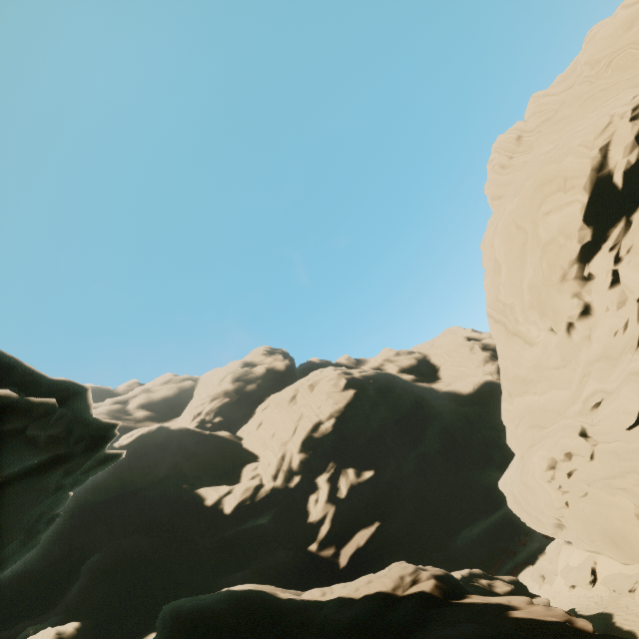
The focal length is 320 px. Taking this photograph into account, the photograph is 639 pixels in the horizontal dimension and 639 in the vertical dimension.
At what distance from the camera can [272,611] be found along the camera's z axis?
38.4 ft

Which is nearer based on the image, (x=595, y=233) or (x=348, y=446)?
(x=595, y=233)

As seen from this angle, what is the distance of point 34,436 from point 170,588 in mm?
37981

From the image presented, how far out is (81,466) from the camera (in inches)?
493

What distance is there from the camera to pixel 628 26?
27672 millimetres

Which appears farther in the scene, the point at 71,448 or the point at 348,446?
the point at 348,446

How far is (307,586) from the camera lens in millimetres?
34312

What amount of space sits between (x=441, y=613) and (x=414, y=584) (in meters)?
1.79

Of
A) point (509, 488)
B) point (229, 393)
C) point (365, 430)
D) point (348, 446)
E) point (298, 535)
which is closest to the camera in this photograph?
point (509, 488)

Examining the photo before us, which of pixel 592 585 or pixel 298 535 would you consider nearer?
pixel 592 585

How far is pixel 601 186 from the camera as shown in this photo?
66.1 feet

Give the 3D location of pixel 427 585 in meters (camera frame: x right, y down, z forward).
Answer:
(3.86, 9.49, 11.40)

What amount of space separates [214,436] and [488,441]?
4990 centimetres

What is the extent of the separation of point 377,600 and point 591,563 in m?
17.7

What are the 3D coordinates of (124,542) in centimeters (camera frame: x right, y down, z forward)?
(-2400, 2744, 3928)

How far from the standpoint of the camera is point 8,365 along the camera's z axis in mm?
9984

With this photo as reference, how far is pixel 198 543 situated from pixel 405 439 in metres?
33.7

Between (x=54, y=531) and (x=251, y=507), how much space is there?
2587 centimetres

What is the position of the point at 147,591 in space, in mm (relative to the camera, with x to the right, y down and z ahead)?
(-17570, 27756, 32594)

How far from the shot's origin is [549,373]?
24500mm

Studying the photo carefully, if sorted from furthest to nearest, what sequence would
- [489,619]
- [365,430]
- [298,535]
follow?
[365,430], [298,535], [489,619]

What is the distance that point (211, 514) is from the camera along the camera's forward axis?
141ft

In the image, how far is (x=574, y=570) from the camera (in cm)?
2078
